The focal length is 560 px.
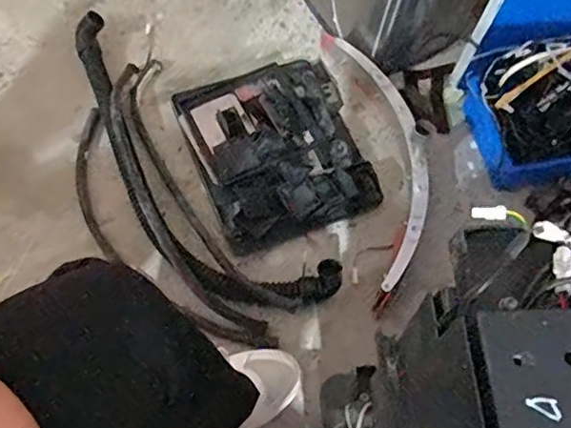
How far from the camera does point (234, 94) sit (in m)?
1.00

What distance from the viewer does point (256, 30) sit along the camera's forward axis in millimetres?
1149

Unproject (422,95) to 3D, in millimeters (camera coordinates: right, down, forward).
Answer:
(268, -230, 1114)

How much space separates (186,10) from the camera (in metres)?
1.17

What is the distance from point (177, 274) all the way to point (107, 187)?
0.667 feet

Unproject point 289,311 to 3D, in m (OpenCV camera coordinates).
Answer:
(0.006, 0.154, 0.885)

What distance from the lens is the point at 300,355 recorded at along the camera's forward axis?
33.84 inches

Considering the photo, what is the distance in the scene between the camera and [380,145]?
1.04 metres

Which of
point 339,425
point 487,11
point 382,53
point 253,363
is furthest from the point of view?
point 382,53

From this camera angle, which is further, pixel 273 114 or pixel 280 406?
pixel 273 114

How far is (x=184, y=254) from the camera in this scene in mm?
924

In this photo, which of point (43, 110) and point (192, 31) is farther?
point (192, 31)

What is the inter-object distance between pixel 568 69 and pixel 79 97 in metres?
0.84

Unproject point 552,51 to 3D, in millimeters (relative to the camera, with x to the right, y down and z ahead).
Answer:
(435, -263, 934)

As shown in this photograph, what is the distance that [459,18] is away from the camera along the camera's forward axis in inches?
42.36

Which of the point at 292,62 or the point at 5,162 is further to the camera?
the point at 292,62

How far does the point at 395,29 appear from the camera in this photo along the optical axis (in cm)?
102.1

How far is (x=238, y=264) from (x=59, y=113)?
0.43 meters

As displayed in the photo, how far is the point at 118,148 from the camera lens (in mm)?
1004

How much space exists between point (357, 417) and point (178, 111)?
63.5cm

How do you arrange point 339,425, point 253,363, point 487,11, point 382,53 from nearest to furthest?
point 339,425 < point 253,363 < point 487,11 < point 382,53

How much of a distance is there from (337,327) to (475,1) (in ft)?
2.15

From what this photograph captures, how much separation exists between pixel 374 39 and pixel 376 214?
0.34m
